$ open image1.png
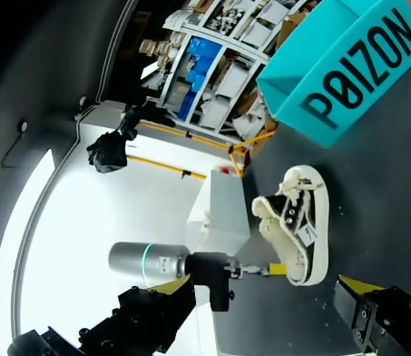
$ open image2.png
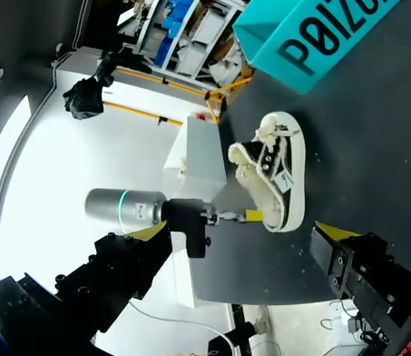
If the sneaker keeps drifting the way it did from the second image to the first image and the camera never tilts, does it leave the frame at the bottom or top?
bottom
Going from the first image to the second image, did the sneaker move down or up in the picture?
up
